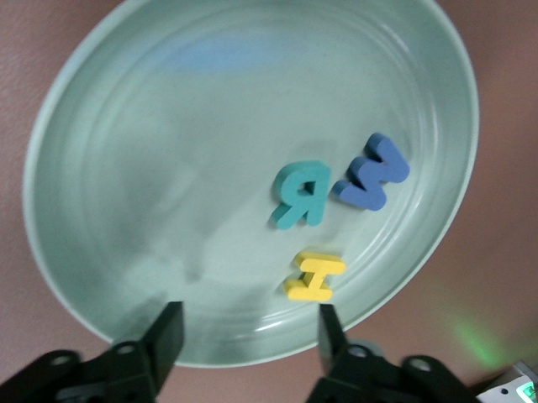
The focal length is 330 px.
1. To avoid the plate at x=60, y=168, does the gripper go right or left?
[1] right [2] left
[1] right
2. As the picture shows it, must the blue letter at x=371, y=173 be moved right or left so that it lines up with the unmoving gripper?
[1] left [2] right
[1] left
